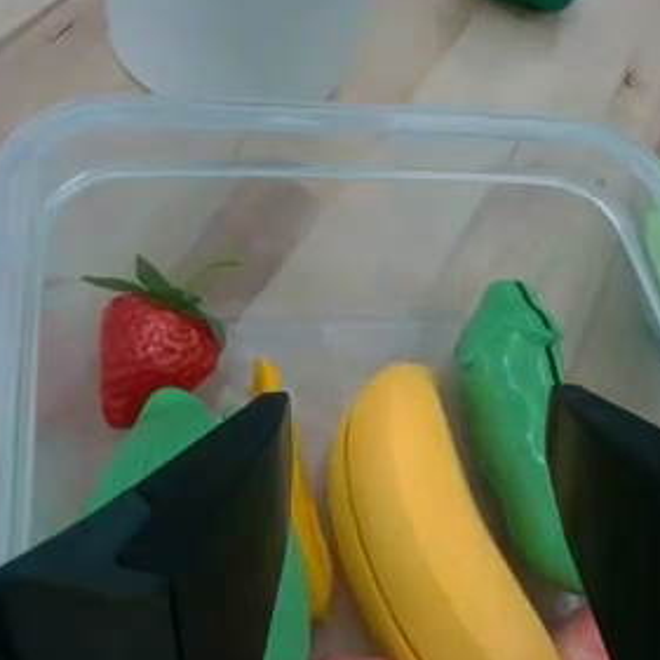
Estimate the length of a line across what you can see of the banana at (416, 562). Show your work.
Physical size ≈ 3.3 cm
Endpoints: (352, 591), (487, 531)
Apparent size = √((487 - 352)² + (591 - 531)²) = 148 px
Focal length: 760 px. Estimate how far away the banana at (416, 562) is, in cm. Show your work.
Depth = focal length × physical size / apparent size = 760 × 3.3 / 148 = 16.9 cm
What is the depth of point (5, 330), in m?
0.139
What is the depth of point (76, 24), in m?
0.278
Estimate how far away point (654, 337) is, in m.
0.198
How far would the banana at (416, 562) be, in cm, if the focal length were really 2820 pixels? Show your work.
Depth = focal length × physical size / apparent size = 2820 × 3.3 / 148 = 62.9 cm
